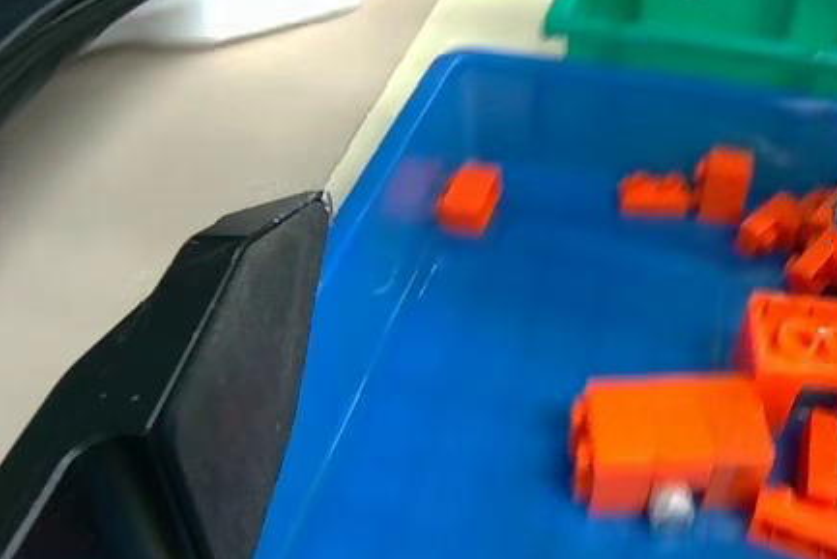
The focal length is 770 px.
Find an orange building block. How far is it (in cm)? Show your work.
Location: (818, 534)
Edges: (794, 555), (816, 505)
Size in pixels = sqrt((816 - 794)^2 + (555 - 505)^2) = 55 px
Real size: about 1.7 cm
Depth = focal length * real size / size in pixels = 770 * 1.7 / 55 = 23.8 cm
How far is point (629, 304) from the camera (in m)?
0.30
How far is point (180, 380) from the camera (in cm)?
6.2
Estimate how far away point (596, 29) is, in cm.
33.5
